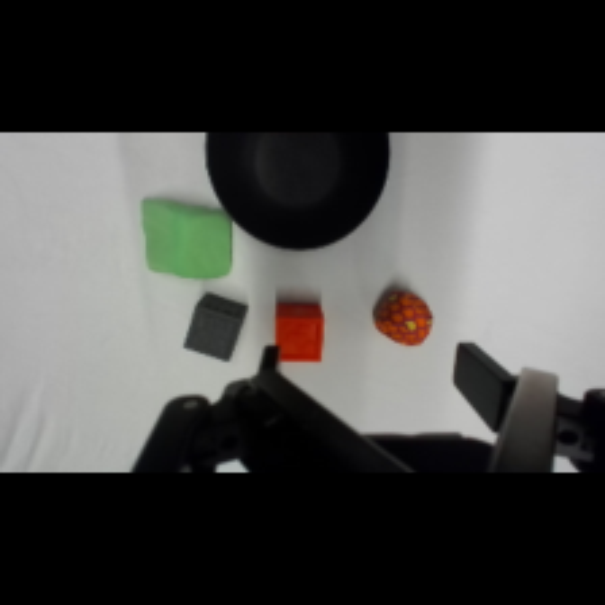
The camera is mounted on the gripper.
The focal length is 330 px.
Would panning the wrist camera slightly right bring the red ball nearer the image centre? yes
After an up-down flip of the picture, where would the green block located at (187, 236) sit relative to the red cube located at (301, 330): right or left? left
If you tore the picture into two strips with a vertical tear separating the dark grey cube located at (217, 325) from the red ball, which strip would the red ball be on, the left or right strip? right
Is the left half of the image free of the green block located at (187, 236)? no
